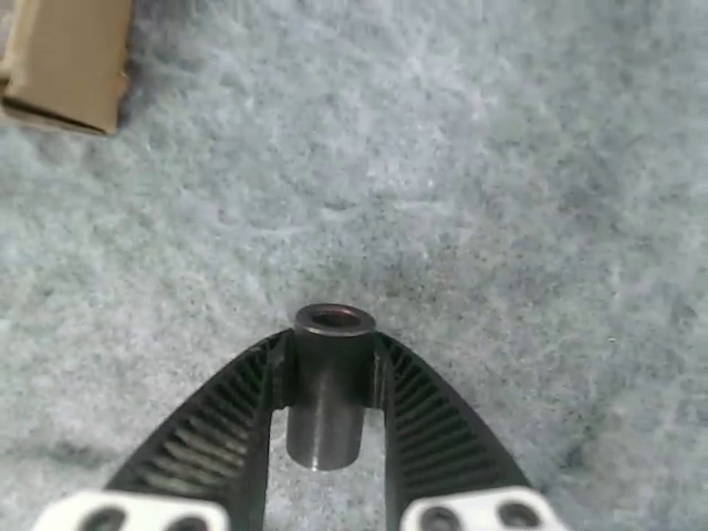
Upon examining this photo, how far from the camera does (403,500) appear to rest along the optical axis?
79 mm

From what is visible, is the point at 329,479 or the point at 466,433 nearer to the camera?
the point at 466,433

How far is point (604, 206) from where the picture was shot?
0.128 metres

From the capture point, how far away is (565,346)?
0.433 ft

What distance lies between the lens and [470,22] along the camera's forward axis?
4.86 inches

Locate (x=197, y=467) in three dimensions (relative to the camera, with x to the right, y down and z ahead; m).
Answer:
(-0.028, 0.033, 0.082)

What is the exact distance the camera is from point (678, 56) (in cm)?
12.5

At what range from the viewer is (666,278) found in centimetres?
13.1

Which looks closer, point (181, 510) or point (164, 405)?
point (181, 510)

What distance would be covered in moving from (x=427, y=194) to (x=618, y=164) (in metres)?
0.049

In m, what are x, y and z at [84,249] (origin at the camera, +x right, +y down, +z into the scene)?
(-0.070, -0.004, 0.126)

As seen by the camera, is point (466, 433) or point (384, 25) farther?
point (384, 25)

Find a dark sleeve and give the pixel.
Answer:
[326,415]

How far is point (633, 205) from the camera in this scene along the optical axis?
0.422ft

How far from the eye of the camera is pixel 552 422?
13.4cm

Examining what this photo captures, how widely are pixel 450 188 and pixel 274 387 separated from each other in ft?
0.213

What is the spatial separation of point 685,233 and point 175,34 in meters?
0.138

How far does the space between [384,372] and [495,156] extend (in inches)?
2.40
